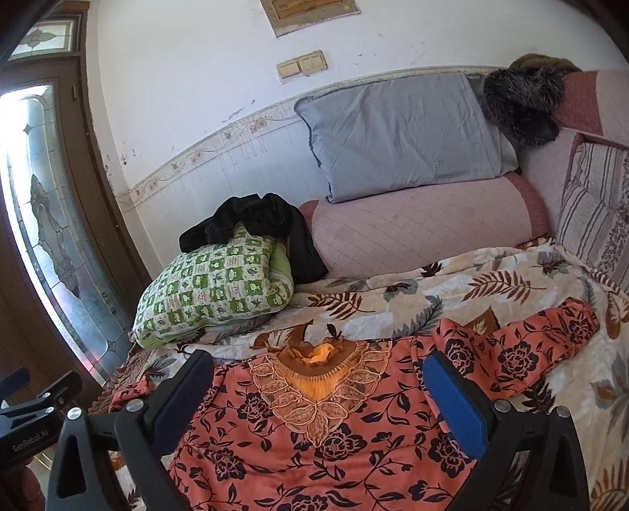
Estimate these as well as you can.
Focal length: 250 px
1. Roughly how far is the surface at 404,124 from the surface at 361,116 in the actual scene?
~131 millimeters
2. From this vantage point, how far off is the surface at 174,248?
~1154 millimeters
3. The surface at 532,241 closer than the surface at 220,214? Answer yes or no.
yes
